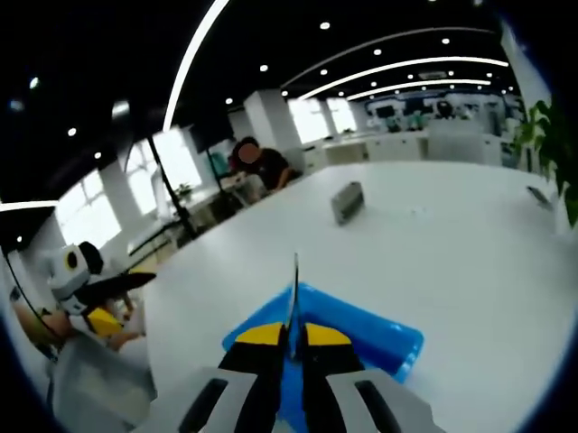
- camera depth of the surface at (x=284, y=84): 3.31 m.
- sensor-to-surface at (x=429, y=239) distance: 0.28 m.
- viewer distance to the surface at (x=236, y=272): 0.40 m.
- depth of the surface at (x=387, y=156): 2.16 m.
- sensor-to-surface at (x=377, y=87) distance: 4.13 m.
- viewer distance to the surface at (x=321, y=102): 5.00 m.
